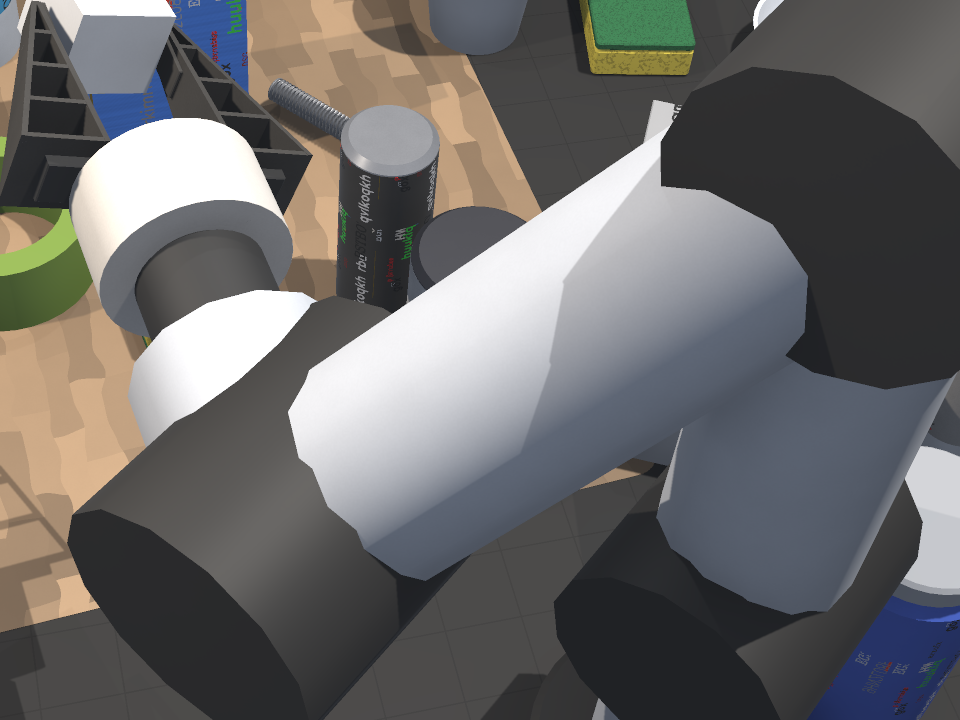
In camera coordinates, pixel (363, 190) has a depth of 92.0 cm.
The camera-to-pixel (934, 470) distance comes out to 79.7 cm.
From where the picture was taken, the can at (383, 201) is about 92.2 cm away.
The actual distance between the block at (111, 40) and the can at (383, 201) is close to 23.0 cm.
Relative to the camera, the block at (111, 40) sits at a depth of 72.2 cm.
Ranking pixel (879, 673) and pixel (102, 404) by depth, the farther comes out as pixel (102, 404).
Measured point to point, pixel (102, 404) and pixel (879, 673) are 44.2 cm apart.
